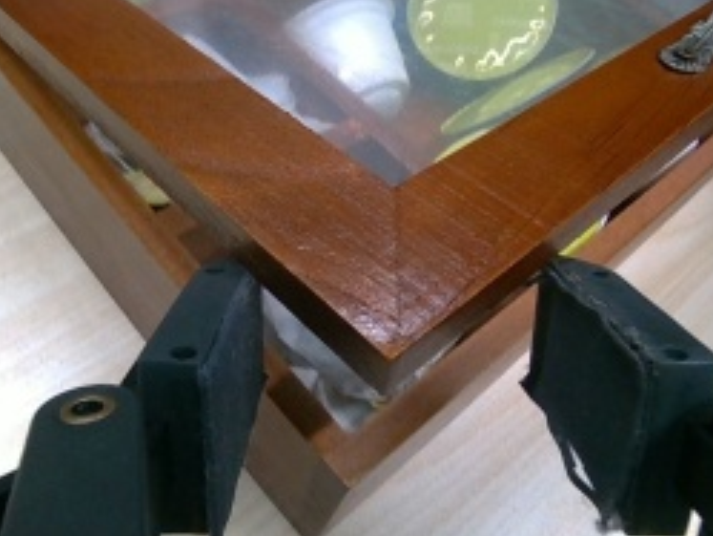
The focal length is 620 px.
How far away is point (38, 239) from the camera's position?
180 millimetres

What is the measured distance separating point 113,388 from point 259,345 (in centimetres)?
2.9

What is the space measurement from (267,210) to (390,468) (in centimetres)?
7.2

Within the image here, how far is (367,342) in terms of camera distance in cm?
7.9

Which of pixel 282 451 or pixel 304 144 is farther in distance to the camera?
pixel 282 451

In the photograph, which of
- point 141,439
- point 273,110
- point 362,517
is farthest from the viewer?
point 362,517

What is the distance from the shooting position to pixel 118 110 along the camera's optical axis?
0.329 feet

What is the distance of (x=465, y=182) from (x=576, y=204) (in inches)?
0.69

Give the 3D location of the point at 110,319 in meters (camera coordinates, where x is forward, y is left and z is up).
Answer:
(0.170, 0.068, -0.014)

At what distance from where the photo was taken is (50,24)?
0.12m

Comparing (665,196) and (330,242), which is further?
(665,196)

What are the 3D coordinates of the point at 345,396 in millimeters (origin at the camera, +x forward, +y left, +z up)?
(131, 2, -27)

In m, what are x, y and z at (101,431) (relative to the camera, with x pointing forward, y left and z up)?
(0.063, 0.026, -0.017)

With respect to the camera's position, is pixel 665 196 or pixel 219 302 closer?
pixel 219 302

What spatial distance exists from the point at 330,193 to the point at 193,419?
1.56 inches

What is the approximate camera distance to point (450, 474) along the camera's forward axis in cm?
16.3

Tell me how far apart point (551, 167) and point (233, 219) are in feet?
0.17

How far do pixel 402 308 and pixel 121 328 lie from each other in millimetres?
113

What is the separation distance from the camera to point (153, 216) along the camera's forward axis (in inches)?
4.63

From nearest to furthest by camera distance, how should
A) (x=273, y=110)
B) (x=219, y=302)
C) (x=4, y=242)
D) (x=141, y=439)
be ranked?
(x=141, y=439) → (x=219, y=302) → (x=273, y=110) → (x=4, y=242)

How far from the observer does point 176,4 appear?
0.603 feet

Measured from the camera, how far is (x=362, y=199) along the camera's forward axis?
0.09 meters

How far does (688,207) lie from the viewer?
242 millimetres
